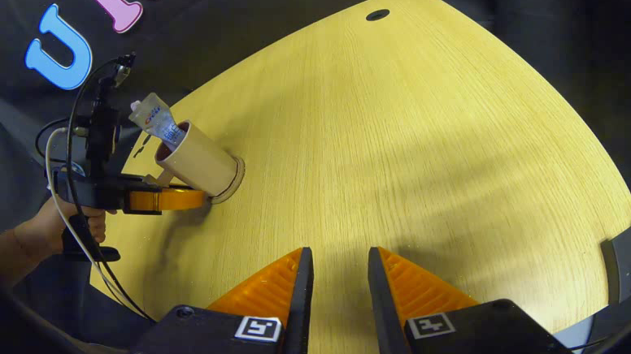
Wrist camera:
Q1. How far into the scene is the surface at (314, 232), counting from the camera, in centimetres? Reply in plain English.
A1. Looking through the camera, the surface at (314, 232) is about 27.1 cm away.

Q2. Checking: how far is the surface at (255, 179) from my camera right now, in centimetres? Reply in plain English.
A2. The estimated depth of the surface at (255, 179) from the camera is 36.5 cm.

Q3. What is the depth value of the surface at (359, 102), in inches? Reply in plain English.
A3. Looking through the camera, the surface at (359, 102) is about 13.2 in away.

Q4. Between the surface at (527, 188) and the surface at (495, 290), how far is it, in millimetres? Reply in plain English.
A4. The straight-line distance between the surface at (495, 290) and the surface at (527, 188) is 103 mm.

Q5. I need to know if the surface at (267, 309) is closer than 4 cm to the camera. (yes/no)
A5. No.

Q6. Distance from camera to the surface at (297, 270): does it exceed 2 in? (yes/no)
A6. Yes.

